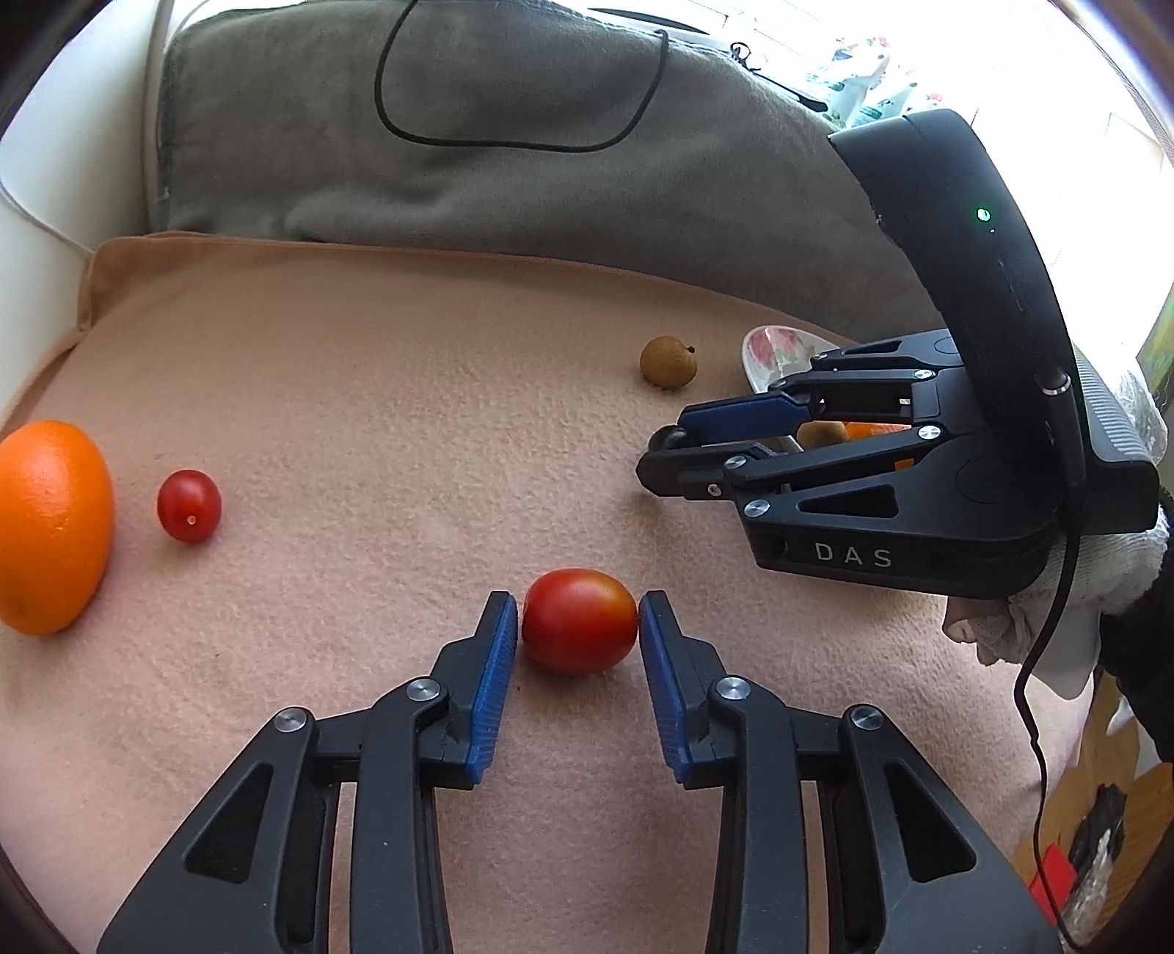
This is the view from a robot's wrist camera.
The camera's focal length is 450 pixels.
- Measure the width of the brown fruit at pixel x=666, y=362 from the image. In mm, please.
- roughly 31 mm
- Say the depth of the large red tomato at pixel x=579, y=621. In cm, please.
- I'd say 11.1 cm.
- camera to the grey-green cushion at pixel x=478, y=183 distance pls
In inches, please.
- 8.7 in, roughly.
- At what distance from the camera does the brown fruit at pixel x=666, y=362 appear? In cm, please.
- It's about 22.0 cm away.
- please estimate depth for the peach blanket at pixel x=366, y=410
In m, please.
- Somewhere near 0.169 m.
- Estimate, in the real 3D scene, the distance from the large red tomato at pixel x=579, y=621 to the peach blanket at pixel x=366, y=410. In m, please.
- Best guess: 0.124 m.
